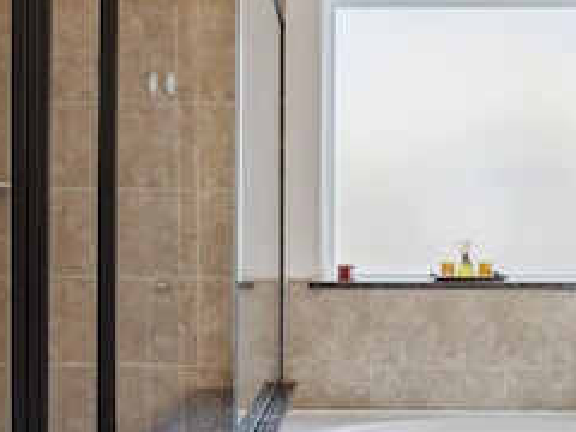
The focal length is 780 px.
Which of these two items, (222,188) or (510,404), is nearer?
(222,188)

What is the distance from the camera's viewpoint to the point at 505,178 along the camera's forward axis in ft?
8.96

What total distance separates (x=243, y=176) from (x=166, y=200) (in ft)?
0.68

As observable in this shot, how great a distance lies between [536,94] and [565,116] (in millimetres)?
128

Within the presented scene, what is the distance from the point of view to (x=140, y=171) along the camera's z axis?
163cm

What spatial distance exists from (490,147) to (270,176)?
0.93 meters

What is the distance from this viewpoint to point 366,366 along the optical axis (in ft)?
8.47

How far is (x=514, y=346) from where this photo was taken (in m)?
2.55

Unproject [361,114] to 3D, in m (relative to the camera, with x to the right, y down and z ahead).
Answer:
(0.26, -0.36, 2.78)

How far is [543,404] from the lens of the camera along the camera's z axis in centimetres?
253

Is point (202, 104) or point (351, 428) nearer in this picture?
point (202, 104)

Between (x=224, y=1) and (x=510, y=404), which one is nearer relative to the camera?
(x=224, y=1)

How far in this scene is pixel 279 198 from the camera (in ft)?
8.18

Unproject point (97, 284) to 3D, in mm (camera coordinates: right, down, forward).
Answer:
(-388, 144, 1610)

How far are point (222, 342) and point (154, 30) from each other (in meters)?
0.67

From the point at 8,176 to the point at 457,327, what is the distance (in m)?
1.53

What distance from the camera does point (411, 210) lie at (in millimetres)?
2740

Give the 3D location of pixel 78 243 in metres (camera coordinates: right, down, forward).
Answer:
(-0.43, 0.06, 1.62)

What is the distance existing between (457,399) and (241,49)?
141 centimetres

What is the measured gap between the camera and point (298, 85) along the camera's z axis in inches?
106

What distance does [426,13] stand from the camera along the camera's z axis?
279cm
